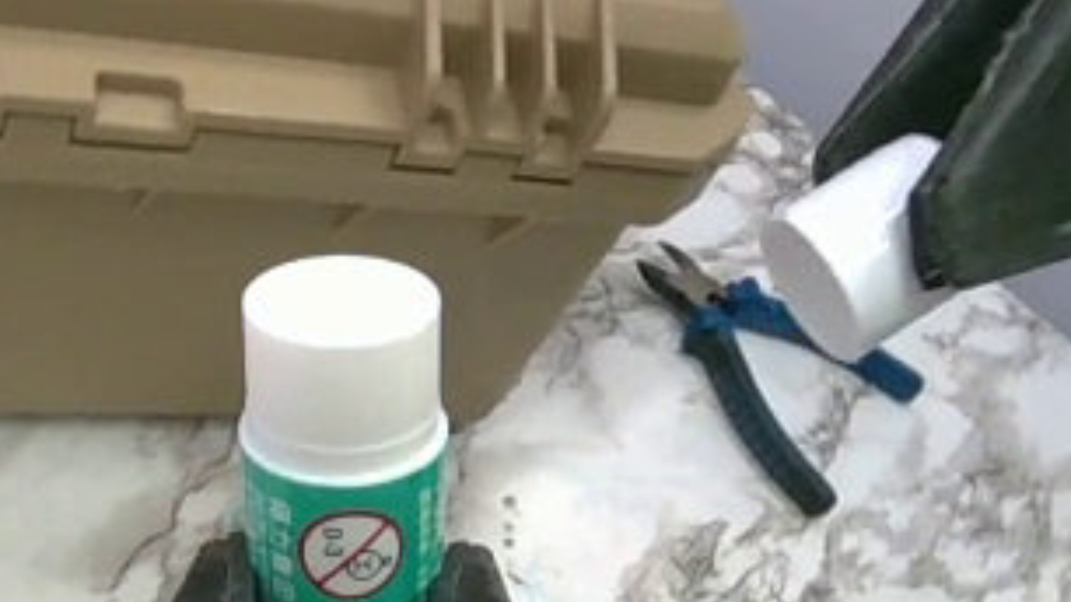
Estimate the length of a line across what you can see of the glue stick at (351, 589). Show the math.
True size ≈ 1.6 cm
Edges: (260, 589), (428, 589)
Size in the image = 428 − 260 = 168 px
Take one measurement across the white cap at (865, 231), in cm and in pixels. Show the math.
True size ≈ 1.8 cm
Edges: (832, 181), (919, 312)
Size in the image = √((919 − 832)² + (312 − 181)²) = 157 px
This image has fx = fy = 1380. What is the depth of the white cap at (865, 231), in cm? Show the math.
Depth = focal length × true size / size in the image = 1380 × 1.8 / 157 = 15.8 cm
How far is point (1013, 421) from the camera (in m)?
0.705
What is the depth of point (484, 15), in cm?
38.0
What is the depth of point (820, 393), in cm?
66.7
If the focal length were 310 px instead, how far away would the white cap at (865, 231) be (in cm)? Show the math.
Depth = focal length × true size / size in the image = 310 × 1.8 / 157 = 3.6 cm
